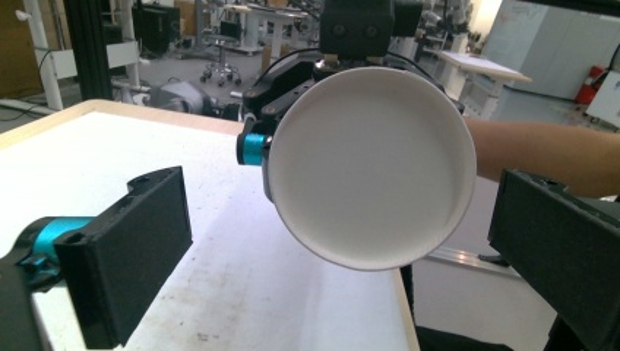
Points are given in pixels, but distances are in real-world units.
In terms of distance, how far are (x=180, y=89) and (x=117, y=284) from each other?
209.8 cm

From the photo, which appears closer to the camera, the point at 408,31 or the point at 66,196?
the point at 408,31

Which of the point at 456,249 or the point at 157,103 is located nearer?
the point at 456,249

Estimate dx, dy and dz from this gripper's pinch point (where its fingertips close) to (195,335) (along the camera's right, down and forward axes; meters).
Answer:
(-0.097, 0.114, 0.125)

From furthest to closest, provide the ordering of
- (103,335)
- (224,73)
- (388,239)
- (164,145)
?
1. (224,73)
2. (164,145)
3. (388,239)
4. (103,335)

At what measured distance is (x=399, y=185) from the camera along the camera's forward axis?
0.09 metres

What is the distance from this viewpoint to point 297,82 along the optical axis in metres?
0.20

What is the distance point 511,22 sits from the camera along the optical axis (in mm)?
4107

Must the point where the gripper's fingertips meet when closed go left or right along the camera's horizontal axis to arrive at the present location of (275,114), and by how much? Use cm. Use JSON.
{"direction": "left", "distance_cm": 2.7}

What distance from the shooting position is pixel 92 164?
416 millimetres

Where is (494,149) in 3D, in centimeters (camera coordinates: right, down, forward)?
(19.2, -2.7, 32.8)

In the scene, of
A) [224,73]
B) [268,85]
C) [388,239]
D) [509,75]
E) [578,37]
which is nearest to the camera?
[388,239]

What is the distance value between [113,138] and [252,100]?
1.373ft

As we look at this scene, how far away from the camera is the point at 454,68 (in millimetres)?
3476

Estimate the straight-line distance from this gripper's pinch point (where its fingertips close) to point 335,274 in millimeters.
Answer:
225

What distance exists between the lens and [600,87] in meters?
4.15

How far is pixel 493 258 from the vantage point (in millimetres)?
1415

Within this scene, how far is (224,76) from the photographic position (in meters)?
3.24

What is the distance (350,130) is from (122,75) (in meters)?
2.98

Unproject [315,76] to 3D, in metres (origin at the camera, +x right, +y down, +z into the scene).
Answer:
(0.003, -0.060, 0.194)

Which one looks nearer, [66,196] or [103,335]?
[103,335]

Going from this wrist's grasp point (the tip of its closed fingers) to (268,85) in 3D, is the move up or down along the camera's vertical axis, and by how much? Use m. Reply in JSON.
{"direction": "up", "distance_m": 0.059}

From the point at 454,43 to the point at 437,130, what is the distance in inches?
161.14

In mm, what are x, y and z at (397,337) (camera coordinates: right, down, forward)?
(73, 136, 266)

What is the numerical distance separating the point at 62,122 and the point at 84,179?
23.6cm

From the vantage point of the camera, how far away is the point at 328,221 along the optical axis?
94 mm

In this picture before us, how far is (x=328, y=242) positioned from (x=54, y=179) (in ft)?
1.38
